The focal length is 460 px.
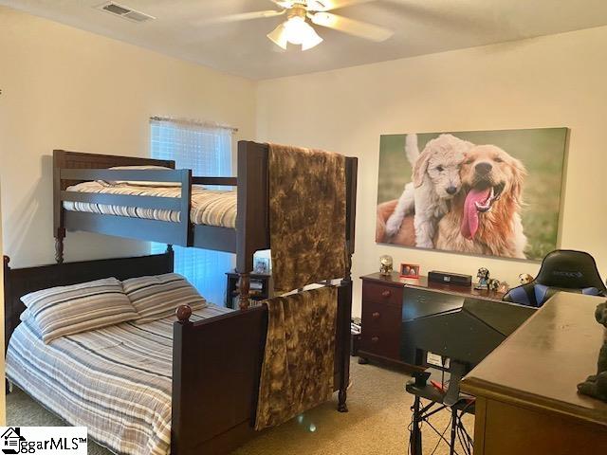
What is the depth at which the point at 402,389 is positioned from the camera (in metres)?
3.36

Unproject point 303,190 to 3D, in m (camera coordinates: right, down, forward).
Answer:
(0.00, -0.20, 2.44)

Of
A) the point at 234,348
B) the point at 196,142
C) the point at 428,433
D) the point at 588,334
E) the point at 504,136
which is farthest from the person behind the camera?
the point at 196,142

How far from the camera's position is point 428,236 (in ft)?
12.4

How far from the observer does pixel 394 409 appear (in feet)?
9.99

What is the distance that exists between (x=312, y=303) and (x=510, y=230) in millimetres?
1713

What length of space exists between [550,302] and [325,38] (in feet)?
8.68

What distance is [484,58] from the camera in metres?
3.46

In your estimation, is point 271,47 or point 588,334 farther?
point 271,47

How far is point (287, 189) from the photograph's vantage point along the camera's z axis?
7.64ft

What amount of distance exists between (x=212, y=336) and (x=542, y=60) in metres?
2.91

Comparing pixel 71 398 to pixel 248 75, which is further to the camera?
pixel 248 75

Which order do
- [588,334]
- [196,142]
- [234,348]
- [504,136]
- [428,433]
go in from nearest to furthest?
[588,334]
[234,348]
[428,433]
[504,136]
[196,142]

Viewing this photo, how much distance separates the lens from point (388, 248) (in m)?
4.05

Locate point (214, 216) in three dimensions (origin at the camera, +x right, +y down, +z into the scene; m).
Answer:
(-0.44, -0.05, 2.29)

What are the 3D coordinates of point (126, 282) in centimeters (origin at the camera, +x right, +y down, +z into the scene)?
(-134, 42, 346)

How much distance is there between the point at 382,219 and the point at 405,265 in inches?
18.9

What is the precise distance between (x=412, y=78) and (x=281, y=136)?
147 centimetres

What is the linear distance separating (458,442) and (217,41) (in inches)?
125

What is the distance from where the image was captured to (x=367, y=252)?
13.7 feet

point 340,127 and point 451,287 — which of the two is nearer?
point 451,287

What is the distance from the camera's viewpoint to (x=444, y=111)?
3.69 meters

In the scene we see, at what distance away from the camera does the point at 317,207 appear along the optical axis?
2533 mm
